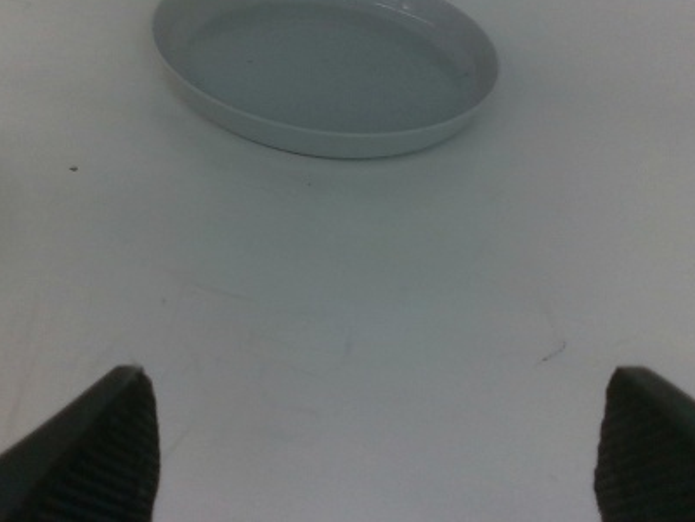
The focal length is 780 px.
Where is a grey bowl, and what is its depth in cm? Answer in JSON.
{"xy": [321, 56], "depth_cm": 43.8}
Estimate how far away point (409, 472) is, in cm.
24.3
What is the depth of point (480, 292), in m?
0.311
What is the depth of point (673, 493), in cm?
9.6
